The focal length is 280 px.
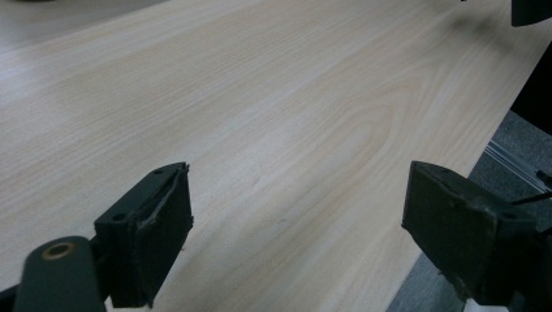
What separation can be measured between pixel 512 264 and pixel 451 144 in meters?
0.136

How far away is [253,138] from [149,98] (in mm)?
61

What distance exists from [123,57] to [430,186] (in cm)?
17.1

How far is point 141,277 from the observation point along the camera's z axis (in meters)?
0.064

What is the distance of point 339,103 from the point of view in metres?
0.179

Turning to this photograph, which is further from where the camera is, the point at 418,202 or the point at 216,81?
the point at 216,81

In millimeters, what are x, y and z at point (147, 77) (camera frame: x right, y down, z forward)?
(-73, -45, 160)

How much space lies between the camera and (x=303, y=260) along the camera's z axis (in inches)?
4.97

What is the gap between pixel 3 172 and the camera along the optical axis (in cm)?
12.0

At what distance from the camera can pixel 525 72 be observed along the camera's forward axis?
242 mm

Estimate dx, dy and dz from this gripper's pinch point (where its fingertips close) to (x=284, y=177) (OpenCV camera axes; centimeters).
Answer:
(-0.5, 0.3, 3.2)

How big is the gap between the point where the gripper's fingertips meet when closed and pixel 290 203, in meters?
0.030

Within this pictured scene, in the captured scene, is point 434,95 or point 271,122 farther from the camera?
point 434,95

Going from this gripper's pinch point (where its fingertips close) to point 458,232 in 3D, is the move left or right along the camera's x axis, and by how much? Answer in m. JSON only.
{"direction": "right", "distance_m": 0.037}

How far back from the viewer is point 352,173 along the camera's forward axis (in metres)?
0.154

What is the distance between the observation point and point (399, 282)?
129 millimetres

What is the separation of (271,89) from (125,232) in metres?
0.131

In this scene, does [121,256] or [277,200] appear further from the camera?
[277,200]

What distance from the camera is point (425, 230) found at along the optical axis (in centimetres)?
8.3

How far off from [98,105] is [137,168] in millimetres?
43

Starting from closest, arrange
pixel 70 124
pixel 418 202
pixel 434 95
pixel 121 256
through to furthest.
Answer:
1. pixel 121 256
2. pixel 418 202
3. pixel 70 124
4. pixel 434 95

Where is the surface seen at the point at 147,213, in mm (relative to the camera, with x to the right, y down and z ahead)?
(-31, 14, 68)

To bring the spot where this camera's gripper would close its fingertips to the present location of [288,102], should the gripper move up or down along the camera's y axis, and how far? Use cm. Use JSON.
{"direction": "up", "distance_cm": 4.0}

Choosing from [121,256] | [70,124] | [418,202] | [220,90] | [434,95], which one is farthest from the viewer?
[434,95]

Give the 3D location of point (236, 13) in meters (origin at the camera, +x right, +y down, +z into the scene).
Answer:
(-0.029, -0.104, 0.204)

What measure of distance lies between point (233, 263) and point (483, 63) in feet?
0.847

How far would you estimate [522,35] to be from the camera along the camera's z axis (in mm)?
274
